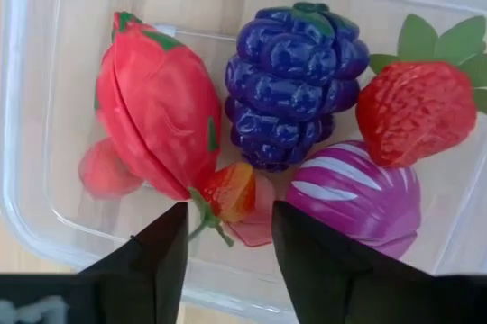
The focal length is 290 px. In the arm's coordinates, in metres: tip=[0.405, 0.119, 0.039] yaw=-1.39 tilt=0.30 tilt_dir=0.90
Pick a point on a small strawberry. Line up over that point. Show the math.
Small strawberry: pixel (229, 190)
Where the gripper would land: (230, 213)
Gap right in the image ≈ 0.000 m
Gap up in the image ≈ 0.009 m
Image right, in the arm's axes = (cos(yaw), sin(yaw)) = (cos(-1.39), sin(-1.39)) = (0.180, -0.984)
Image up, in the arm's axes = (-sin(yaw), cos(yaw)) = (0.984, 0.180)
Move = gap right × image right + gap up × image up = 0.000 × (0.180, -0.984) + 0.009 × (0.984, 0.180) = (0.009, 0.002) m
Goal = tip + move = (0.405, 0.119) + (0.009, 0.002) = (0.414, 0.121) m
Length of the move = √(0.009² + 0.002²) = 0.009 m
Lined up before the move (within 0.02 m)? 0.009 < 0.02, so yes
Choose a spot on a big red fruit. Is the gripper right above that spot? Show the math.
Big red fruit: pixel (155, 109)
Where the gripper would land: (230, 213)
Gap right in the image ≈ -0.027 m
Gap up in the image ≈ 0.038 m
Image right, in the arm's axes = (cos(yaw), sin(yaw)) = (cos(-1.39), sin(-1.39)) = (0.180, -0.984)
Image up, in the arm's axes = (-sin(yaw), cos(yaw)) = (0.984, 0.180)
Move = gap right × image right + gap up × image up = -0.027 × (0.180, -0.984) + 0.038 × (0.984, 0.180) = (0.033, 0.033) m
Goal = tip + move = (0.405, 0.119) + (0.033, 0.033) = (0.438, 0.152) m
Length of the move = √(0.033² + 0.033²) = 0.047 m
Lined up (within 0.02 m)? 0.047 ≥ 0.02, so no
